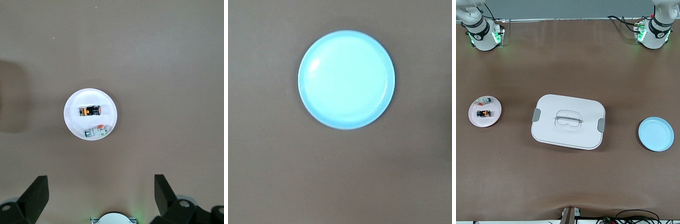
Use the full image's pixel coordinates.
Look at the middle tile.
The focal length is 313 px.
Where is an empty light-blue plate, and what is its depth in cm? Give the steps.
Location: (346, 80)
Endpoints: (346, 30), (346, 129)
Span in pixels = 129 − 30 = 99 px
Physical span ≈ 18.9 cm
Distance from the camera = focal length × physical span ÷ span in pixels = 313 × 18.9 ÷ 99 = 59.8 cm
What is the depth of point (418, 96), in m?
0.623
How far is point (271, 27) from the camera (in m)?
0.601
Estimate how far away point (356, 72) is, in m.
0.609
